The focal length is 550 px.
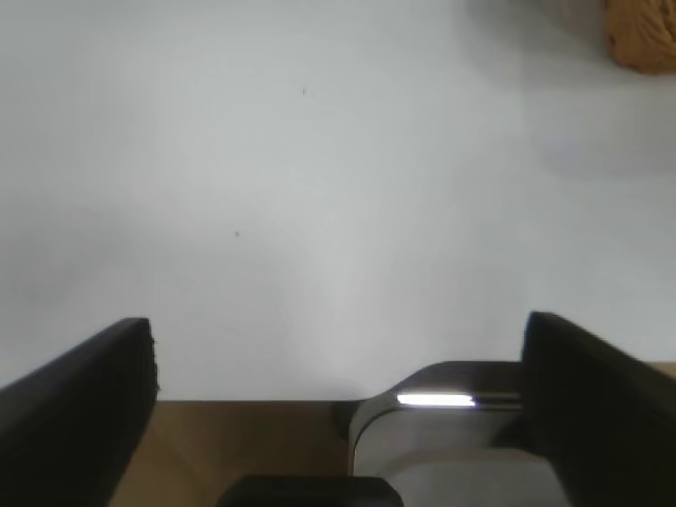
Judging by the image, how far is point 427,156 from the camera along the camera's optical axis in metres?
0.334

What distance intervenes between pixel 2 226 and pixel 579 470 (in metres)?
0.329

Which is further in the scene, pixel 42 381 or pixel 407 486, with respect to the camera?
pixel 407 486

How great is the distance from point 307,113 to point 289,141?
0.066 feet

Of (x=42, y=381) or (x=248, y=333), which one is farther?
(x=248, y=333)

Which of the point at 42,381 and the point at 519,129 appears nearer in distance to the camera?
the point at 42,381

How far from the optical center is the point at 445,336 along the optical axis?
326 mm

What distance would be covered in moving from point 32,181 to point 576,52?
1.107 ft

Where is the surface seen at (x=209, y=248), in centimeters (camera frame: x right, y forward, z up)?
(-8.0, 32.4, -0.5)

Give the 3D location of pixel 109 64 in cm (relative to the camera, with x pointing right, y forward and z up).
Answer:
(-14.0, 32.8, 10.4)

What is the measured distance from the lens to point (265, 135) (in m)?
0.330

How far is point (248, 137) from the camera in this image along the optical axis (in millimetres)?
330

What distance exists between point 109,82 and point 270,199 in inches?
4.64

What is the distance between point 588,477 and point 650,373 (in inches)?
0.90

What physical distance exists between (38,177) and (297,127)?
0.154 meters

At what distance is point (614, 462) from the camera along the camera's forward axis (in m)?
0.089

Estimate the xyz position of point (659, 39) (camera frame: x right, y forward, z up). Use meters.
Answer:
(0.151, 0.263, 0.096)

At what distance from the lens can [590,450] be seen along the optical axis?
0.097 meters

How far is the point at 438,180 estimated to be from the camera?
33.3cm

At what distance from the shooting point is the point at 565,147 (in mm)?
338

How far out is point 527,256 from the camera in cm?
33.2
